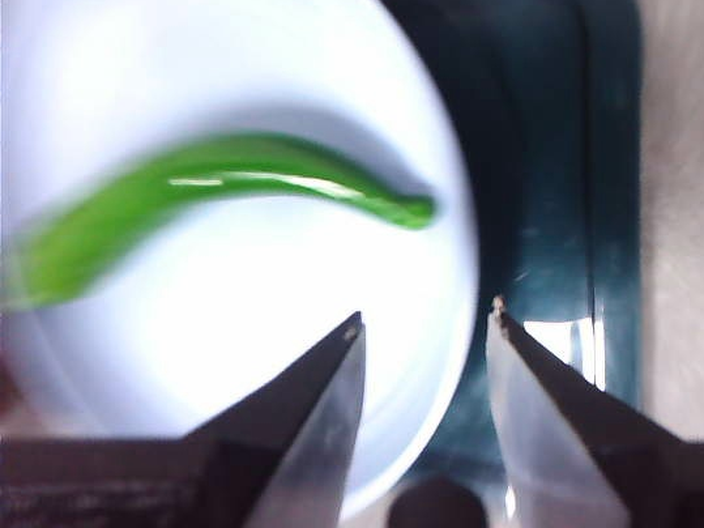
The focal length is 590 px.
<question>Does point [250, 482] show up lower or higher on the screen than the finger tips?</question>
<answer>Point [250, 482] is lower in the picture.</answer>
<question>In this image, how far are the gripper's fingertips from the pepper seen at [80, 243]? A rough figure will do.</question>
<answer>Estimated at 144 mm.</answer>
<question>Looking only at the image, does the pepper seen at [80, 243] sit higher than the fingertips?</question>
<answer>Yes.</answer>
